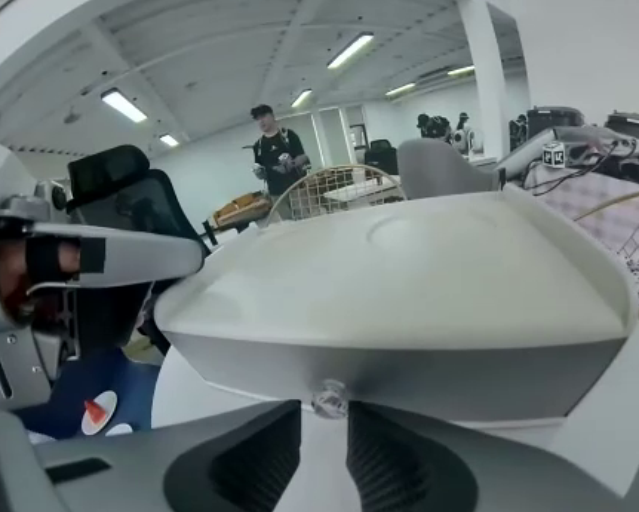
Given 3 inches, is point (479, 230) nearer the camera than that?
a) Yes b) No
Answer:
b) No
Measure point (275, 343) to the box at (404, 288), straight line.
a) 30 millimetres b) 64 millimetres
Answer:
b) 64 millimetres
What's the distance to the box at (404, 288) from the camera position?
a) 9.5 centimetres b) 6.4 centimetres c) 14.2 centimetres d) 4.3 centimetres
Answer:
a) 9.5 centimetres
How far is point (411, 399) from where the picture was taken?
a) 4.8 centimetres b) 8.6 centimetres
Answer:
b) 8.6 centimetres
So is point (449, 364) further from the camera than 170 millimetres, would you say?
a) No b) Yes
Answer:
a) No
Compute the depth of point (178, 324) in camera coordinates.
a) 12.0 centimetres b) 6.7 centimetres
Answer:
a) 12.0 centimetres
